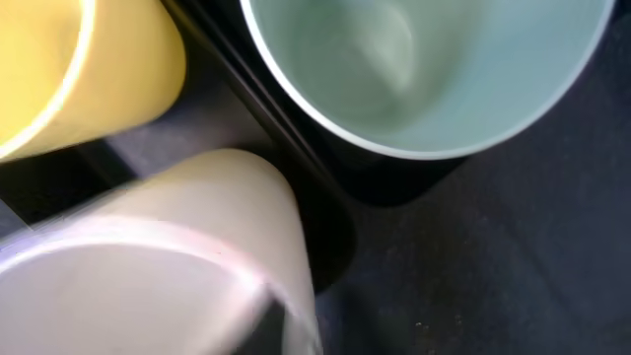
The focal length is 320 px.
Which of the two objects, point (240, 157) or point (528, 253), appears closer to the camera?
point (240, 157)

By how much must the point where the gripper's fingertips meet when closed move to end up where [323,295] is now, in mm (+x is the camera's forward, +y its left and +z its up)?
(61, -5, -22)

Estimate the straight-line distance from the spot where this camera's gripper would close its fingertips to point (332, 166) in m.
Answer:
0.066

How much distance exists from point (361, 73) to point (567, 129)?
4.00 inches

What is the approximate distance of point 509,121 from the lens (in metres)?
0.076

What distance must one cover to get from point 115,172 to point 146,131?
0.075ft

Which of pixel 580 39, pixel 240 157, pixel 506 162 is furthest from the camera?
pixel 506 162

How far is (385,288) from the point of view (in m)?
0.160

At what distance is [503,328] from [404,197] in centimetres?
9.2

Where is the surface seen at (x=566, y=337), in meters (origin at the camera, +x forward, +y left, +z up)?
(0.173, -0.136, -0.085)

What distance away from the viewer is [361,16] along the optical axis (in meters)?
0.140

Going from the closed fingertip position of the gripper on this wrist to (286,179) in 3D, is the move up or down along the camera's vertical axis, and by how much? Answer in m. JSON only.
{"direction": "up", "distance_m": 0.035}

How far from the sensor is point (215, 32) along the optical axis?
136mm

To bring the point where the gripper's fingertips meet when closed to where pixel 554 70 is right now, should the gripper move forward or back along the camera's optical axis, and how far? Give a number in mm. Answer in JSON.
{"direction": "back", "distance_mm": 23}

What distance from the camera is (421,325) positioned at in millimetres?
81

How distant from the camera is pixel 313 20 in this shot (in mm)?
139

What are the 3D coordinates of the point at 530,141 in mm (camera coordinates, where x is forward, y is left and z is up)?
(151, -102, 18)

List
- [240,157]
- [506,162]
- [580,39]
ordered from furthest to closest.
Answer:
1. [506,162]
2. [240,157]
3. [580,39]

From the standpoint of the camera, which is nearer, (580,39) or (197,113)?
(580,39)

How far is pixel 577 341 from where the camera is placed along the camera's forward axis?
0.174 meters

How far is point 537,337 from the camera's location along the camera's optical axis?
0.172 metres

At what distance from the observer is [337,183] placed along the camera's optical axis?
15.0 cm

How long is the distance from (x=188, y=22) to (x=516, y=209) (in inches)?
6.83

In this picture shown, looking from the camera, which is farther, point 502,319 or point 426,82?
point 502,319

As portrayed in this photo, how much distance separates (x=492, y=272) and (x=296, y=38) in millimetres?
148

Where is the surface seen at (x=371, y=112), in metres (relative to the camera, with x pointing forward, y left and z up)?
(0.143, -0.025, 0.030)
